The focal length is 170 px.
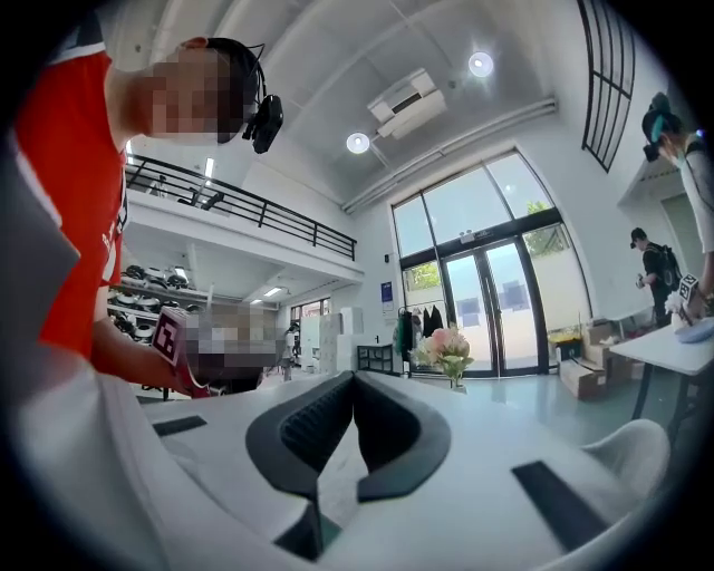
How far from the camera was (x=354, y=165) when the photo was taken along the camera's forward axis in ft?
13.498

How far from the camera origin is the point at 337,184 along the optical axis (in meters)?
4.451

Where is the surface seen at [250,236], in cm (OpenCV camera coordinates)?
(-180.6, -80.1, 250.6)

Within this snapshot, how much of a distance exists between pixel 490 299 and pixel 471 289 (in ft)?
1.334

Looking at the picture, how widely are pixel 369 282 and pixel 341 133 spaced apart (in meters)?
3.772

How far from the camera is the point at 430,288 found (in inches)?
133.04

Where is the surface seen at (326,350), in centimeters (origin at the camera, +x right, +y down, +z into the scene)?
(-82.6, 176.4, 424.4)

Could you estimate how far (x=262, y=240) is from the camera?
2659 millimetres

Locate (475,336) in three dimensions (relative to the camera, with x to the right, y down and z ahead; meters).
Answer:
(2.197, 0.966, 2.676)

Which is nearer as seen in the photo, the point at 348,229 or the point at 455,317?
the point at 455,317

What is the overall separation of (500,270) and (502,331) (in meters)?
1.113

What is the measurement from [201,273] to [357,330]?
14.492 ft

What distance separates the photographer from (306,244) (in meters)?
3.291

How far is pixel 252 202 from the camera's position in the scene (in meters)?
2.860

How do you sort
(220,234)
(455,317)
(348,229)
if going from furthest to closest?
(348,229)
(455,317)
(220,234)

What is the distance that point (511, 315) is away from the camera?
2.302 metres

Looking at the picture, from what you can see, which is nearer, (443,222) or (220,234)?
(220,234)

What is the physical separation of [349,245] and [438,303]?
2.692 meters

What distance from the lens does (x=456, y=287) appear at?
10.149ft

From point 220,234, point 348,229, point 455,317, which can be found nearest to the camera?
point 220,234

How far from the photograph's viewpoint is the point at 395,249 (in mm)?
3855

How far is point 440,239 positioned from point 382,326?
2308 mm

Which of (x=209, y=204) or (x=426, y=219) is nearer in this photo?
(x=209, y=204)
